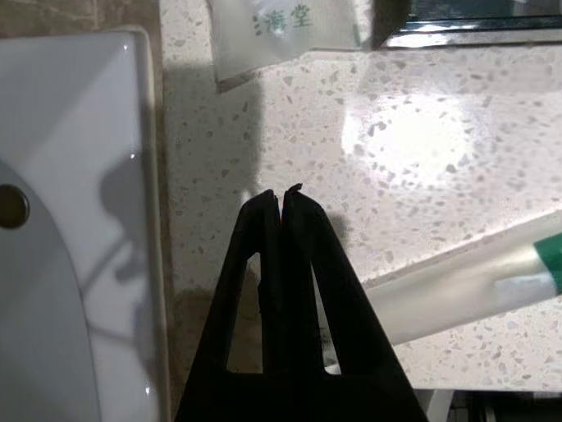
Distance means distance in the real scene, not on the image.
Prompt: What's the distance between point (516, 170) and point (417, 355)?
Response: Measured point to point, point (516, 170) and point (417, 355) are 9.8 centimeters apart.

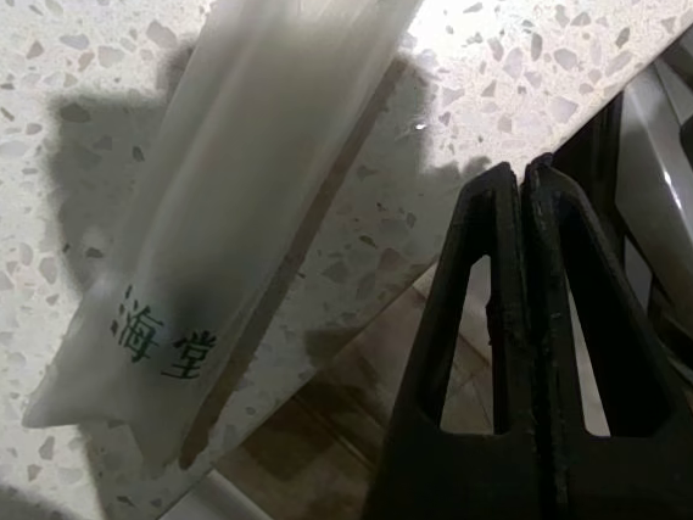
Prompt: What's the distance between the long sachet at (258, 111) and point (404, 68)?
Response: Measured point to point, the long sachet at (258, 111) and point (404, 68) are 3.2 centimeters apart.

